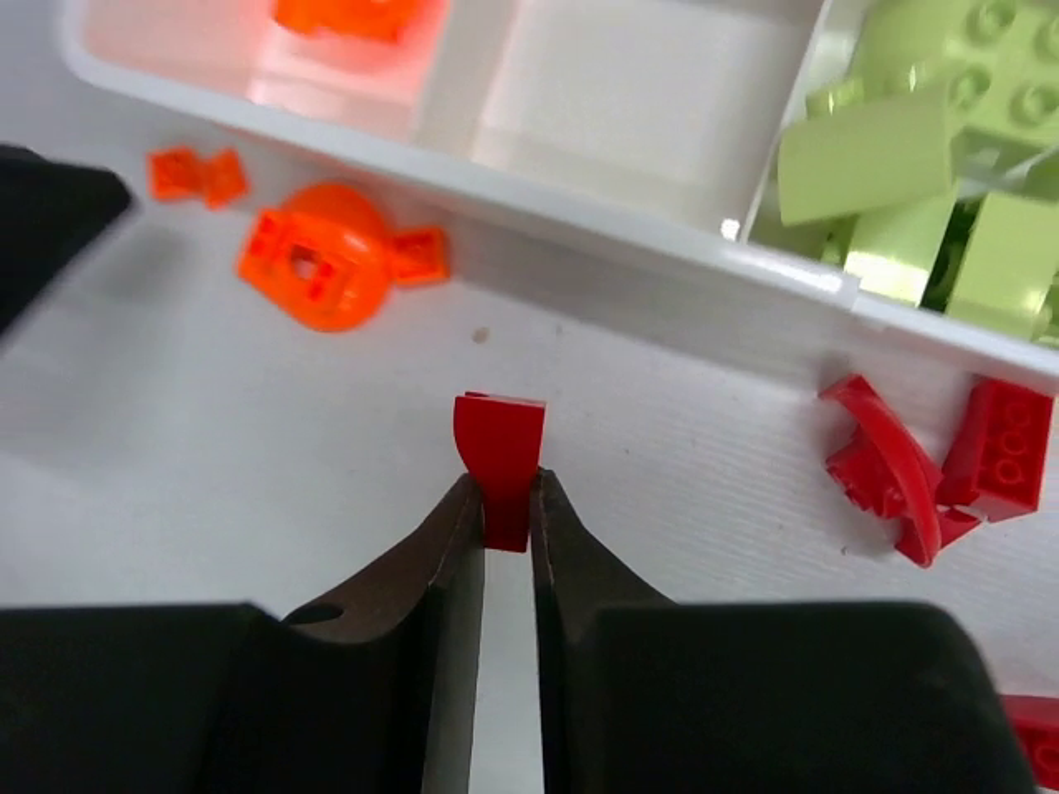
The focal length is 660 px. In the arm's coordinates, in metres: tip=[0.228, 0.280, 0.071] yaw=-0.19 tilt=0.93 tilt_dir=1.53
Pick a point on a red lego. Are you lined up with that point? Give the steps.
Red lego: at (498, 430)
Where the gripper would land if lowered straight down: (509, 486)
Error right in the image ≈ 0.002 m
Error up in the image ≈ 0.013 m
Image right, in the arm's axes = (cos(yaw), sin(yaw)) = (cos(-0.19), sin(-0.19)) = (0.982, -0.189)
Image up, in the arm's axes = (-sin(yaw), cos(yaw)) = (0.189, 0.982)
Move = error right · image right + error up · image up = 0.002 · (0.982, -0.189) + 0.013 · (0.189, 0.982) = (0.004, 0.012) m
New position = tip + move = (0.228, 0.280) + (0.004, 0.012) = (0.232, 0.292) m
Length of the move = √(0.004² + 0.012²) = 0.013 m
Lined up (within 0.02 m)? 0.013 < 0.02, so yes
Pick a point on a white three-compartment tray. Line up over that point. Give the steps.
White three-compartment tray: at (604, 128)
Where the gripper would land if lowered straight down: (509, 486)
Error right in the image ≈ 0.019 m
Error up in the image ≈ 0.101 m
Image right, in the arm's axes = (cos(yaw), sin(yaw)) = (cos(-0.19), sin(-0.19)) = (0.982, -0.189)
Image up, in the arm's axes = (-sin(yaw), cos(yaw)) = (0.189, 0.982)
Move = error right · image right + error up · image up = 0.019 · (0.982, -0.189) + 0.101 · (0.189, 0.982) = (0.038, 0.096) m
New position = tip + move = (0.228, 0.280) + (0.038, 0.096) = (0.266, 0.376) m
Length of the move = √(0.038² + 0.096²) = 0.103 m
Lined up before the move (within 0.02 m)? 0.103 ≥ 0.02, so no
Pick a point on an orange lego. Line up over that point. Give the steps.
Orange lego: at (174, 169)
Where the gripper would land if lowered straight down: (509, 486)
Error right in the image ≈ -0.129 m
Error up in the image ≈ 0.104 m
Image right, in the arm's axes = (cos(yaw), sin(yaw)) = (cos(-0.19), sin(-0.19)) = (0.982, -0.189)
Image up, in the arm's axes = (-sin(yaw), cos(yaw)) = (0.189, 0.982)
Move = error right · image right + error up · image up = -0.129 · (0.982, -0.189) + 0.104 · (0.189, 0.982) = (-0.107, 0.127) m
New position = tip + move = (0.228, 0.280) + (-0.107, 0.127) = (0.121, 0.407) m
Length of the move = √((-0.107)² + 0.127²) = 0.166 m
Lined up before the move (within 0.02 m)? 0.166 ≥ 0.02, so no
